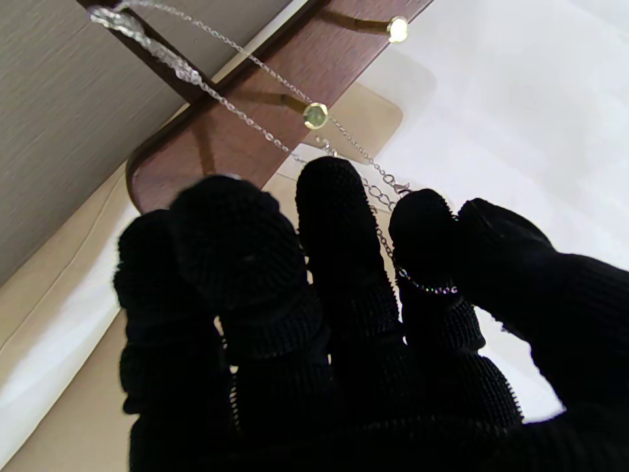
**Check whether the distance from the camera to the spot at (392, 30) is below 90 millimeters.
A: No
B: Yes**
A: No

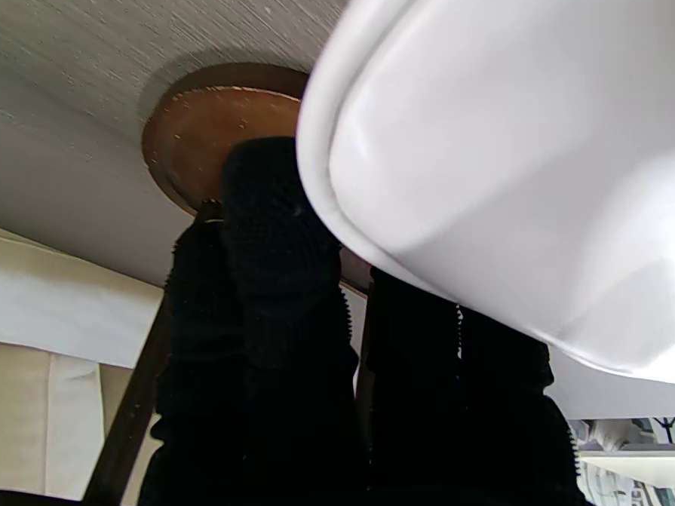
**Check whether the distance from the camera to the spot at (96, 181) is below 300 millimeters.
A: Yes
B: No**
A: Yes

